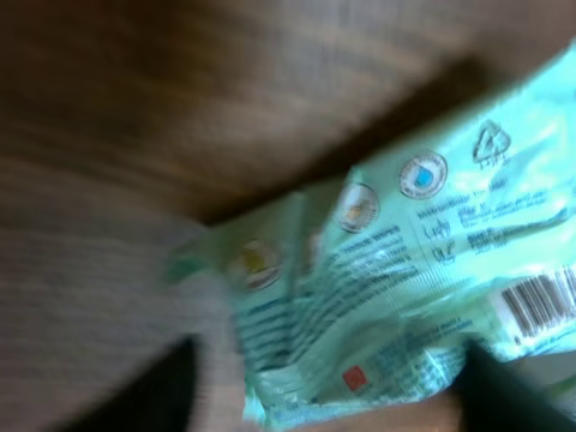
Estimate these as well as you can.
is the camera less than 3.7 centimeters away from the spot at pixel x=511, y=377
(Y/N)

N

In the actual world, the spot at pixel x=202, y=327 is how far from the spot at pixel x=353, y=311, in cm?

6.2 centimeters

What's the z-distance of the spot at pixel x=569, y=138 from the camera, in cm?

10.4 centimeters

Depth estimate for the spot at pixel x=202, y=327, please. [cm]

14.5 centimeters

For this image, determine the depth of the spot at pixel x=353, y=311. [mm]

110 millimeters

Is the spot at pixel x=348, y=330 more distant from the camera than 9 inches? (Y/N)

N

